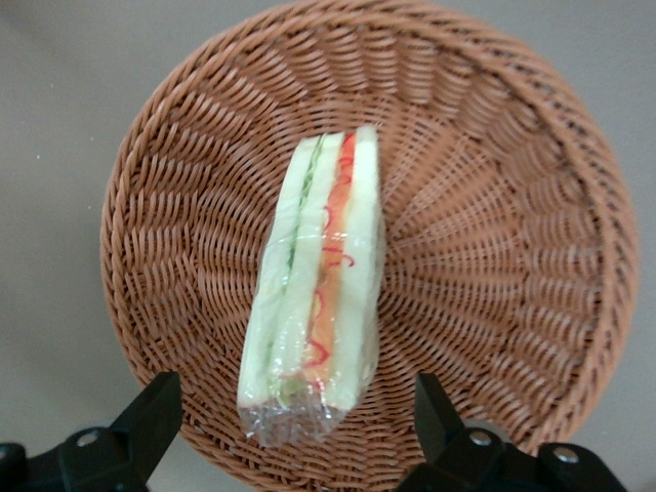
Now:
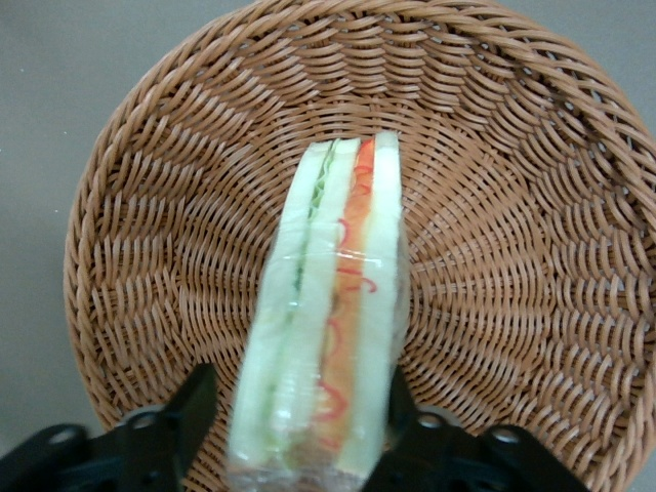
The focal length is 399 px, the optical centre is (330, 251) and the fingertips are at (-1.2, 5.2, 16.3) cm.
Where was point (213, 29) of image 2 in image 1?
[210, 46]
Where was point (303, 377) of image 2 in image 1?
[294, 334]
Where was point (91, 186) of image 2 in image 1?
[118, 186]
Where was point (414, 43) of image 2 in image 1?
[386, 47]
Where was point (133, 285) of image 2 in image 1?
[158, 269]
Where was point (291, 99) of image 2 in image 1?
[284, 100]
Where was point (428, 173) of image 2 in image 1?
[407, 160]
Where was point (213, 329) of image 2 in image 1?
[228, 304]
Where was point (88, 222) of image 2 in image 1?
[118, 218]
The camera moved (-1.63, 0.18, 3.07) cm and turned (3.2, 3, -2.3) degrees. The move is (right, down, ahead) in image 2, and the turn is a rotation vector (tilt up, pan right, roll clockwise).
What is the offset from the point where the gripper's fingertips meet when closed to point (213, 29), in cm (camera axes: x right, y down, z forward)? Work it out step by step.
Same point in image 1: (210, 46)
Lens distortion: small
Corrected for the turn = (210, 46) rotated by (-3.2, -3, 2.3) degrees = (198, 65)
Shift in y = 65 - 29 = 36 px
Pixels from centre = 65 - 251 = -186 px
Depth = (focal length * move down - pixels from centre * move ahead) / shift = (399 * 0.18 - (-186) * 3.07) / 36 = (71.82 - (-571.02)) / 36 = 642.84 / 36 = 17.9 cm
Right of the camera = (x - centre x) * depth / focal length = (213 - 330) * 17.9 / 399 = -5.2 cm
Down from the camera = (y - centre y) * depth / focal length = (29 - 251) * 17.9 / 399 = -10.0 cm
Offset = (right, down, depth) - fingertips = (-5.2, -10.0, 17.9) - (-1.2, 5.2, 16.3) = (-4.0, -15.2, 1.6) cm
Between the fingers? no
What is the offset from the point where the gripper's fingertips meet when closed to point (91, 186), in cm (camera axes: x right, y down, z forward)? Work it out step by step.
Same point in image 1: (118, 186)
Lens distortion: small
Corrected for the turn = (118, 186) rotated by (-3.2, -3, 2.3) degrees = (95, 198)
Shift in y = 198 - 186 = 12 px
Pixels from centre = 198 - 251 = -53 px
Depth = (focal length * move down - pixels from centre * move ahead) / shift = (399 * 0.18 - (-53) * 3.07) / 12 = (71.82 - (-162.71)) / 12 = 234.53 / 12 = 19.5 cm
Right of the camera: about -11.8 cm
Down from the camera: about -3.2 cm
Offset = (right, down, depth) - fingertips = (-11.8, -3.2, 19.5) - (-1.2, 5.2, 16.3) = (-10.6, -8.4, 3.2) cm
Between the fingers? no
